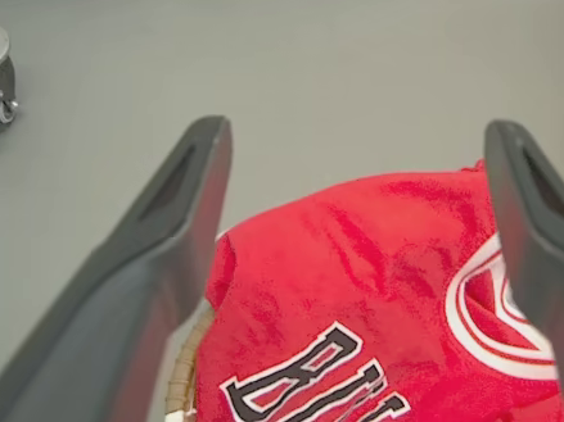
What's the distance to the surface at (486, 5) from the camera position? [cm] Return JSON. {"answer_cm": 61.7}
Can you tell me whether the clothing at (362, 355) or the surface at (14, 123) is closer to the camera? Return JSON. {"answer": "clothing at (362, 355)"}
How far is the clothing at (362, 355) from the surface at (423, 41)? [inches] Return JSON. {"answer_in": 15.2}
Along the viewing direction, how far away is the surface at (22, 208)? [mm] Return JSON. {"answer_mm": 503}
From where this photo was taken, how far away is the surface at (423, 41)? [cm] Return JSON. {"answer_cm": 59.2}
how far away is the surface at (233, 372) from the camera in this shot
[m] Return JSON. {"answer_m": 0.290}
